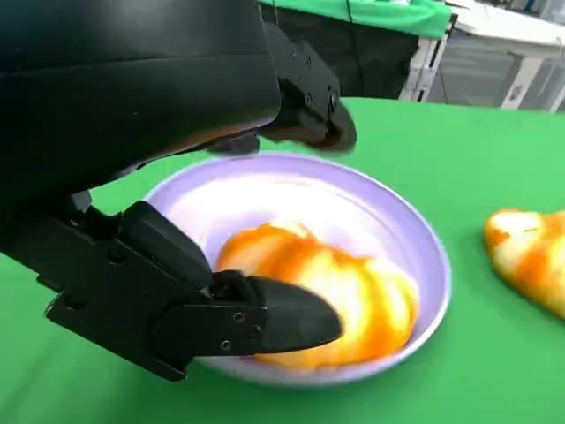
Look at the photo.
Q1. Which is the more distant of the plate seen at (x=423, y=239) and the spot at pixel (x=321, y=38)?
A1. The spot at pixel (x=321, y=38)

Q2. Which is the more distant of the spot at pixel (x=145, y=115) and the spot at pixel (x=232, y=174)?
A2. The spot at pixel (x=232, y=174)

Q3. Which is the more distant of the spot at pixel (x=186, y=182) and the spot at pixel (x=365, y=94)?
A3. The spot at pixel (x=365, y=94)

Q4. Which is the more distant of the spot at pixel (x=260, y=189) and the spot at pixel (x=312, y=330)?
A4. The spot at pixel (x=260, y=189)

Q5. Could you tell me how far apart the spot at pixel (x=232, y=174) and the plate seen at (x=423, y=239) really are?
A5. 15.1 cm

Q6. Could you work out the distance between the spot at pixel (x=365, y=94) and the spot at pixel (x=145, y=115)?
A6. 98.6 cm

